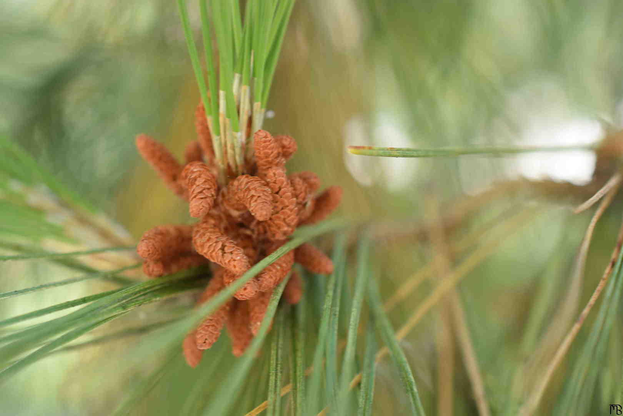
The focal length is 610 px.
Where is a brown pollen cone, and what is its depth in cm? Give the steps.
Pixel: (213, 319)
Edges: (205, 348), (219, 274)
Apparent span = sqrt((219 - 205)^2 + (348 - 274)^2) = 75 px
Actual span: about 1.8 cm
Depth = focal length * actual span / apparent span = 610 * 1.8 / 75 = 14.6 cm
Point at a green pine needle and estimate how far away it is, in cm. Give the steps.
Pixel: (460, 150)
Edges: (350, 151), (595, 148)
Apparent span = sqrt((595 - 350)^2 + (151 - 148)^2) = 245 px
Actual span: about 6.0 cm
Depth = focal length * actual span / apparent span = 610 * 6.0 / 245 = 14.9 cm
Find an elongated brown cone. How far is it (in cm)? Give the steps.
Pixel: (280, 206)
Edges: (280, 239), (281, 167)
Apparent span = sqrt((281 - 280)^2 + (239 - 167)^2) = 72 px
Actual span: about 1.8 cm
Depth = focal length * actual span / apparent span = 610 * 1.8 / 72 = 15.2 cm
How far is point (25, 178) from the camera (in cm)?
20.9
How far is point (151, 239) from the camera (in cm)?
15.0
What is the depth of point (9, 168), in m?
0.206
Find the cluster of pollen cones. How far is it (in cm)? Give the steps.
Pixel: (235, 229)
Edges: (202, 106), (232, 351)
Apparent span = sqrt((232 - 202)^2 + (351 - 106)^2) = 247 px
Actual span: about 6.2 cm
Depth = focal length * actual span / apparent span = 610 * 6.2 / 247 = 15.3 cm
